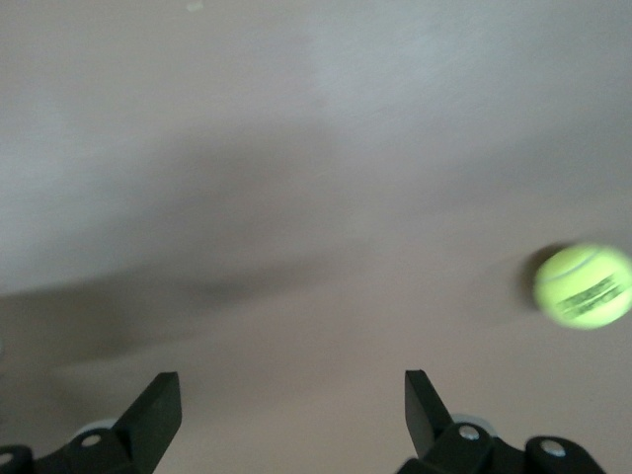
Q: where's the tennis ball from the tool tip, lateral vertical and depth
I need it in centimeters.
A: 22.6 cm right, 0.4 cm up, 14.2 cm forward
